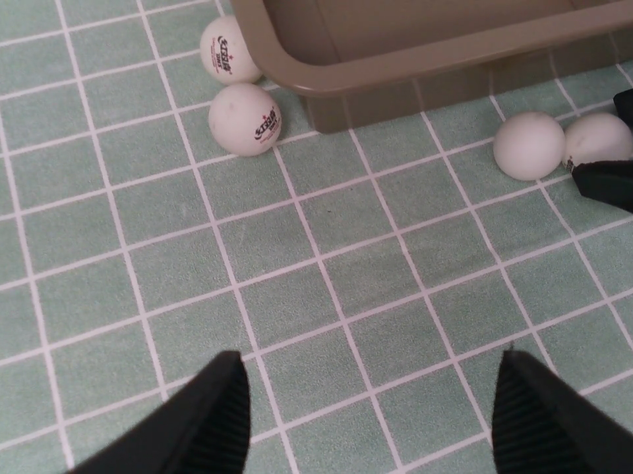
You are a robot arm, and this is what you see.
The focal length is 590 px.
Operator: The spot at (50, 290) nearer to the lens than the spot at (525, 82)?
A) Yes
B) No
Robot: A
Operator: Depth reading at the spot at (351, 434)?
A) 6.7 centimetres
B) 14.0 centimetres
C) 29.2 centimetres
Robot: C
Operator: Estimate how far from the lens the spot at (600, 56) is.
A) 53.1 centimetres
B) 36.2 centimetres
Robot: B
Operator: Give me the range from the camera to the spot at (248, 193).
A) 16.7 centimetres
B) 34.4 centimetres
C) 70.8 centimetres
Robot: B
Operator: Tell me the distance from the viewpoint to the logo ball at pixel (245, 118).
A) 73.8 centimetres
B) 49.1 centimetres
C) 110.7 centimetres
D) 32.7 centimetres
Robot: D
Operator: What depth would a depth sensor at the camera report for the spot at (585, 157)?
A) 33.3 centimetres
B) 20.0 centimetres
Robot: A
